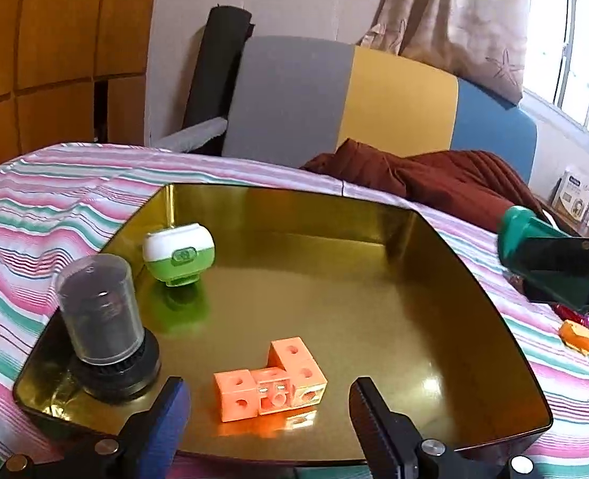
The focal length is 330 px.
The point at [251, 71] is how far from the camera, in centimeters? 100.5 cm
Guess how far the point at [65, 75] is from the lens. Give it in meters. 0.748 m
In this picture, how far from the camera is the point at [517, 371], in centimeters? 15.5 cm
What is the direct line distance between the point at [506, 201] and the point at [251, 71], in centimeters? 86.7 cm
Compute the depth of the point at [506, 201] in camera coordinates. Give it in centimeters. 53.6 cm
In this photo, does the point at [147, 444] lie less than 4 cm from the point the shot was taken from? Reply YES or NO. NO
